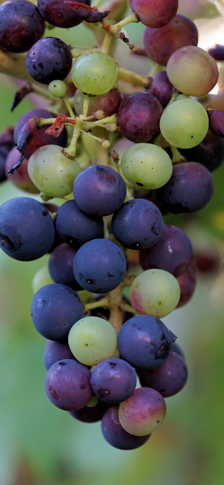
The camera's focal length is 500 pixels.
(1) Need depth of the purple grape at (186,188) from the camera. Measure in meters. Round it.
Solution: About 0.13 meters.
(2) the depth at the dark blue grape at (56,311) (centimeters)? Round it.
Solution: Roughly 12 centimeters from the viewpoint.
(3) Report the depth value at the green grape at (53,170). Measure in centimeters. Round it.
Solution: The camera is 12 centimeters from the green grape at (53,170).
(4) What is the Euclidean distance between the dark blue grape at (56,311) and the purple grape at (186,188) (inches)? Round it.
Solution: About 2 inches, straight-line.
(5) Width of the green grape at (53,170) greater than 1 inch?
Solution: no
